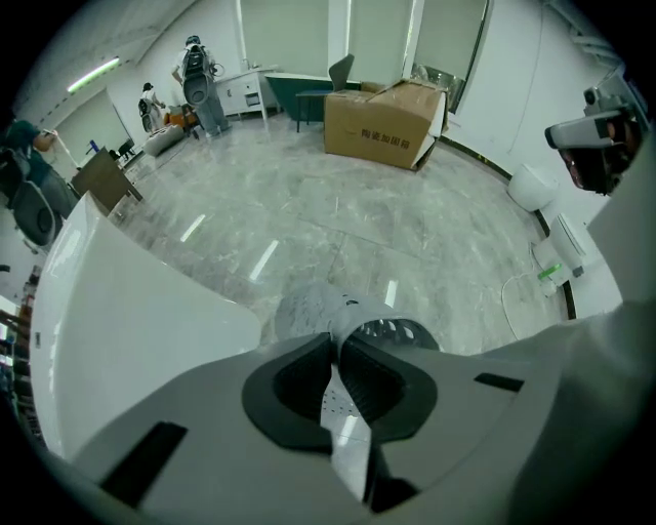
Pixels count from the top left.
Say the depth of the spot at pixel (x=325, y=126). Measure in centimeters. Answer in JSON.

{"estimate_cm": 98.0}

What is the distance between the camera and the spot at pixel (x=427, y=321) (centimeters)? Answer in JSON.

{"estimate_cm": 58.7}

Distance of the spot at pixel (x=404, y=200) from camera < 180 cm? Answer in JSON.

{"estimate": true}

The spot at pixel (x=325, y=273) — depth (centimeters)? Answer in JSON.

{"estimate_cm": 68.2}

